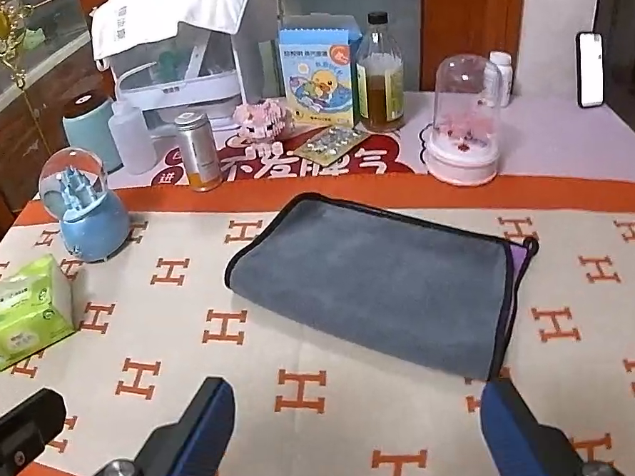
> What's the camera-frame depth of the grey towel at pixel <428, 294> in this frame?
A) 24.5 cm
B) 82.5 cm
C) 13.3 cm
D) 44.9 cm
D
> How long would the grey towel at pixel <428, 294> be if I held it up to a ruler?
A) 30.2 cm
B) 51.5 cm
A
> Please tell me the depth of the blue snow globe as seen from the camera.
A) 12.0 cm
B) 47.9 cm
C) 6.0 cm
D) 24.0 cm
B
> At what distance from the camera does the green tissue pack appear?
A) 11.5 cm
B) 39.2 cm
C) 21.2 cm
B
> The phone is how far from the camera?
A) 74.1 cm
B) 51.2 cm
A
